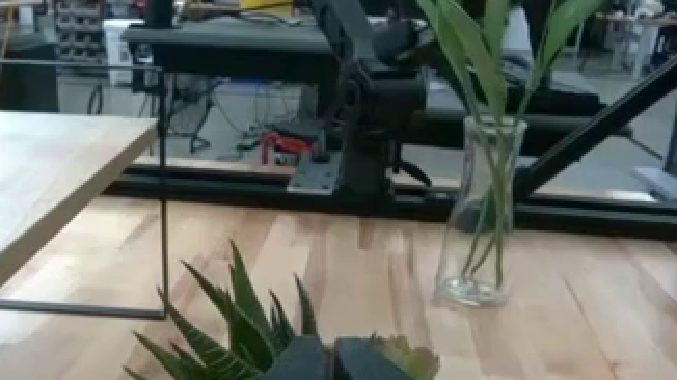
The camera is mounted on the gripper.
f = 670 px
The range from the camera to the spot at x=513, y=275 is 64.6 cm.
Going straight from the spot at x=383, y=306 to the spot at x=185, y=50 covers 70.5 cm.
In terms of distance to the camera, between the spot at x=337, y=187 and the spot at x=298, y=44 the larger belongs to the spot at x=298, y=44.
